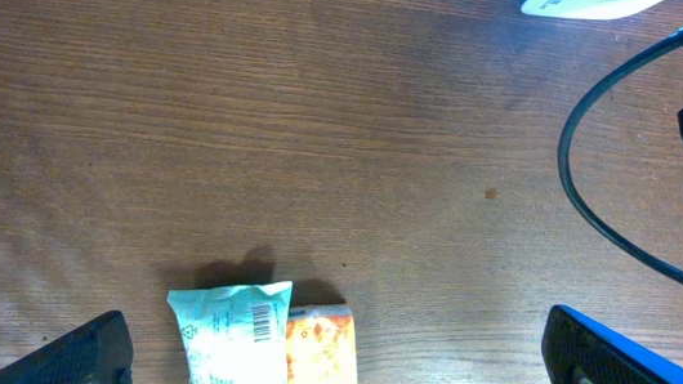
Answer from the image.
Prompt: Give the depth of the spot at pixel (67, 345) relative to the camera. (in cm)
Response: 7.4 cm

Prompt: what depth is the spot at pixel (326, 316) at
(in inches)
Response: 11.5 in

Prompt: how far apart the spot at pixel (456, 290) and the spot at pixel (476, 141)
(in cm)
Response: 11.7 cm

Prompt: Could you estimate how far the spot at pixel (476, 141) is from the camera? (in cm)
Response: 31.0 cm

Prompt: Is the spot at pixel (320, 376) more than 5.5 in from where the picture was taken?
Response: yep

